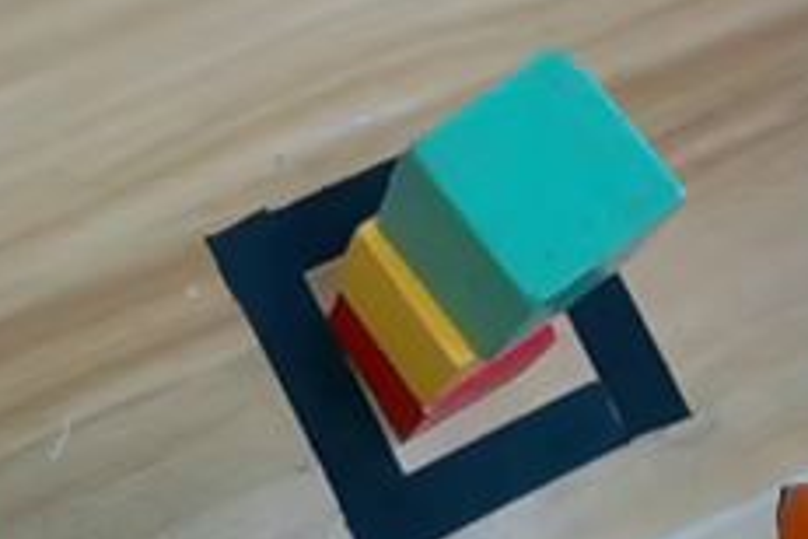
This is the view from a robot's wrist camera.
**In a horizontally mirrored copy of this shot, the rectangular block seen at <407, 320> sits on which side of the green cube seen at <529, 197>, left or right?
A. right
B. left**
A

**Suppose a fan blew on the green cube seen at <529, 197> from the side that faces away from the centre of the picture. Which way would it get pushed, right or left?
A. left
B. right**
A

